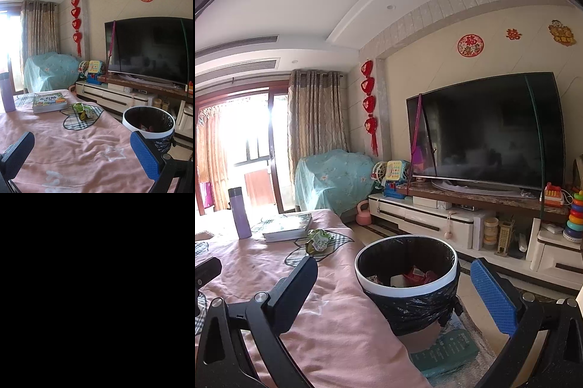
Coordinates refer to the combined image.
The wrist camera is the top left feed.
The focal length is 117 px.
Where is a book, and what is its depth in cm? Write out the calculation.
Location: (49, 101)
Edges: (32, 104), (65, 99)
Apparent span = sqrt((65 - 32)^2 + (104 - 99)^2) = 33 px
Real span: about 15.8 cm
Depth = focal length * real span / apparent span = 117 * 15.8 / 33 = 56.0 cm
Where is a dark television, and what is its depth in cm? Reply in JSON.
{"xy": [151, 50], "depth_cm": 104.5}
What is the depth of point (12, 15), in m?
1.777
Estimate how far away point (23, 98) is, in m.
0.666
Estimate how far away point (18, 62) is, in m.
2.231
